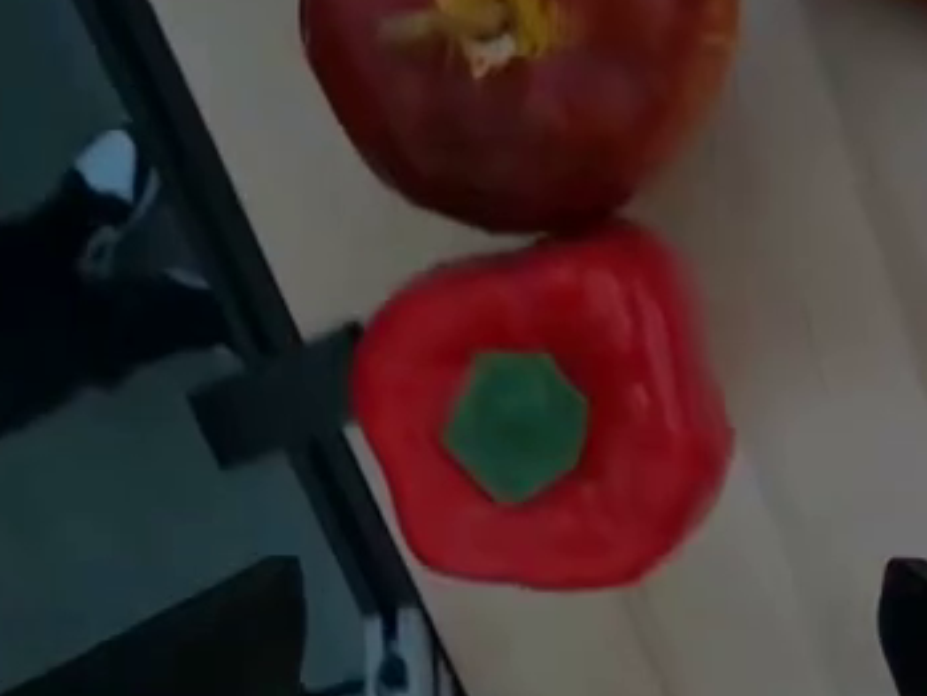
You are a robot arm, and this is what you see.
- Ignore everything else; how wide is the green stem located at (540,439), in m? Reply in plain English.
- Looks like 0.024m.
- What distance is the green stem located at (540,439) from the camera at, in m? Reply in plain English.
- Approximately 0.151m.
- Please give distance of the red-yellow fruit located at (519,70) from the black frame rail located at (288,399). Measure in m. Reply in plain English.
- I get 0.135m.
